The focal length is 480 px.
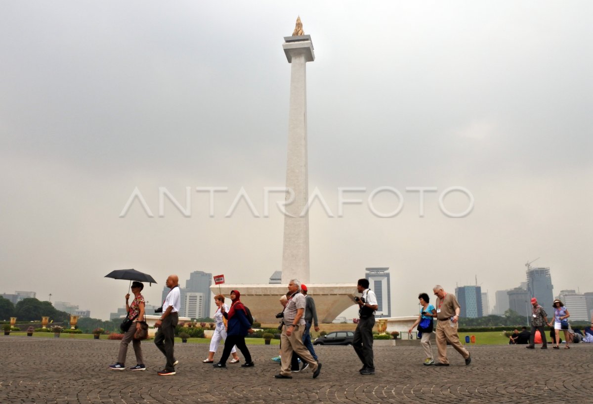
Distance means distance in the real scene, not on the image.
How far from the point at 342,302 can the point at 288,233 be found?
6.26 meters

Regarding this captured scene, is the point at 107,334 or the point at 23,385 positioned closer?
the point at 23,385

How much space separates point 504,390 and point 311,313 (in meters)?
3.79

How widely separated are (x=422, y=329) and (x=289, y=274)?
24740mm

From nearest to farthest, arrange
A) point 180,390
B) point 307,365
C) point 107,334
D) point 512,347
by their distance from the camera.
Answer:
point 180,390 → point 307,365 → point 512,347 → point 107,334

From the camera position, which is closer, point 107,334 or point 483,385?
point 483,385

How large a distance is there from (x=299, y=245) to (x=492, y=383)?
27.3 metres

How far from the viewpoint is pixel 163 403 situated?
19.4 feet

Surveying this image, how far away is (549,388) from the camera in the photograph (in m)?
7.16

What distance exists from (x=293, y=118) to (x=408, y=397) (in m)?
31.4

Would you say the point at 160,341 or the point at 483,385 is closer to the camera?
the point at 483,385

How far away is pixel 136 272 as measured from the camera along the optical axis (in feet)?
31.6

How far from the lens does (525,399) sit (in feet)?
20.6

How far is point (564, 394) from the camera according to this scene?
21.7 ft

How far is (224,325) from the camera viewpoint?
1193 centimetres

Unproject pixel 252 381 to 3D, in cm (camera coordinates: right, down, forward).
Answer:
(-74, 298, 801)

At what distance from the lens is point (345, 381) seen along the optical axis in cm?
802

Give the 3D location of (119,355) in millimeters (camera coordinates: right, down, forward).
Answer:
(-3337, 2886, 9070)

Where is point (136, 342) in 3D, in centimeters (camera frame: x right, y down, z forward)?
(-300, 263, 900)

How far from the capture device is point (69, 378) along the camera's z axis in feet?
25.7

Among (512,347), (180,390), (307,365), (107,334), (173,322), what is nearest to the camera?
(180,390)

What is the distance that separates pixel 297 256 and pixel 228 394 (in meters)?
28.1

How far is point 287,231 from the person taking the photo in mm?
35250
